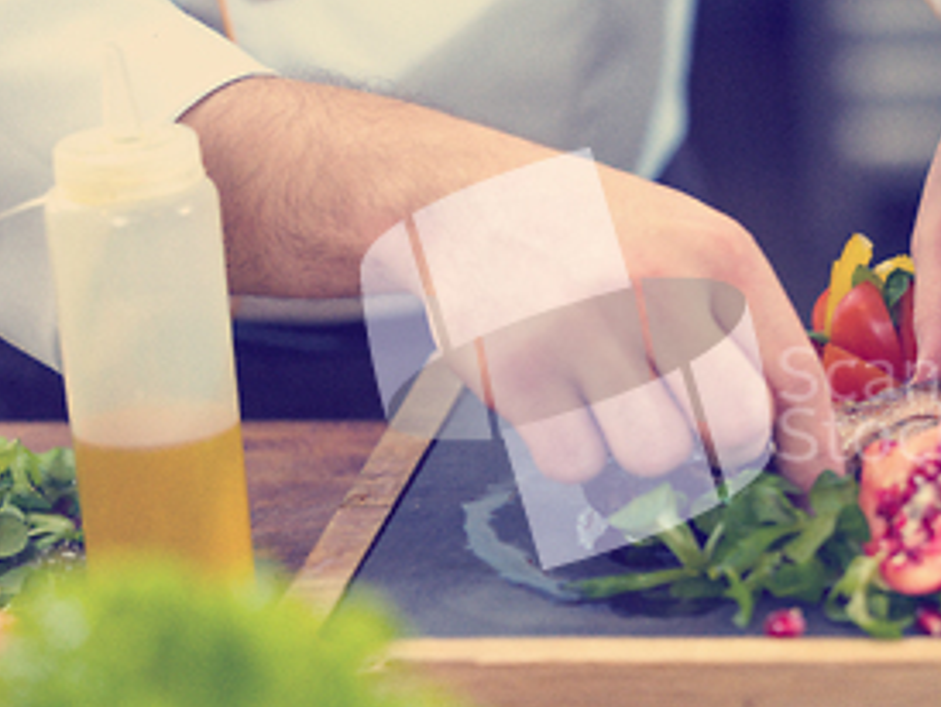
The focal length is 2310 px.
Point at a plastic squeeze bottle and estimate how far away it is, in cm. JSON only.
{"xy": [149, 344], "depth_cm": 65.1}
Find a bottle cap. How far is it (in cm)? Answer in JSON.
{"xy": [125, 149], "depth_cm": 63.5}
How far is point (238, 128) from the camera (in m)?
0.818
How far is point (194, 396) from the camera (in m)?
0.662
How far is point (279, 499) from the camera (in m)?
0.856
